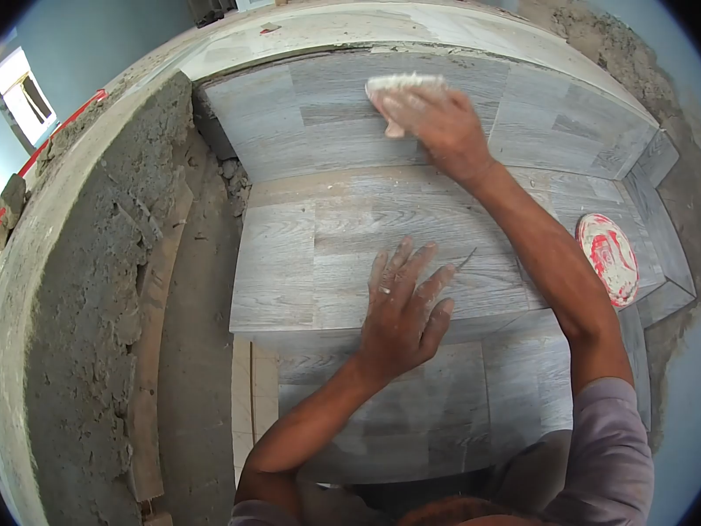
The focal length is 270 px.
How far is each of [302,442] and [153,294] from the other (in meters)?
0.237

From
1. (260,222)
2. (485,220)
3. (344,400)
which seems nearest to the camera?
(344,400)

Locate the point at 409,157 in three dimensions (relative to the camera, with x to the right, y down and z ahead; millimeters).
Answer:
(96, -172, 409)

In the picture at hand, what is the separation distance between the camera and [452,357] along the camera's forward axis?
0.466 m

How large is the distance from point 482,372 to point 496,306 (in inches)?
8.73

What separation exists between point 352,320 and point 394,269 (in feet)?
0.298

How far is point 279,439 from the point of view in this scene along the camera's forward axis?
0.898 feet

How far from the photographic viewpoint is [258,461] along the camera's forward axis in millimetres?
265

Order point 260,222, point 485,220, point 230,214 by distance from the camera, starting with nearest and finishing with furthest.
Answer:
point 485,220 < point 260,222 < point 230,214

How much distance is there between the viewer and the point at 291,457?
264 mm

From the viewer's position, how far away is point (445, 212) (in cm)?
37.5

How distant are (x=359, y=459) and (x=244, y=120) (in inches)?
23.24

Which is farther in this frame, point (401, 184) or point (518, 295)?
point (401, 184)

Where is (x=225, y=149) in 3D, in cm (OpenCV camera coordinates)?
(-21.0, -19.5, 39.4)

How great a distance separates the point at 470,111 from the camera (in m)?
0.234

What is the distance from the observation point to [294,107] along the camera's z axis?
12.44 inches

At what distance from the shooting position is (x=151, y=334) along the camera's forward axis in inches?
7.74

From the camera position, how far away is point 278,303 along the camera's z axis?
33.6cm

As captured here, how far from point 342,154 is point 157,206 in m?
0.285

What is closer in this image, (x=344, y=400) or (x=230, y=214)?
(x=344, y=400)

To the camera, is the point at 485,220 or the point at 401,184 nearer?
the point at 485,220

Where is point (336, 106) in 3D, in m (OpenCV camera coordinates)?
(-0.019, -0.212, 0.318)

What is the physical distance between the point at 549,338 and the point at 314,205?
21.68 inches
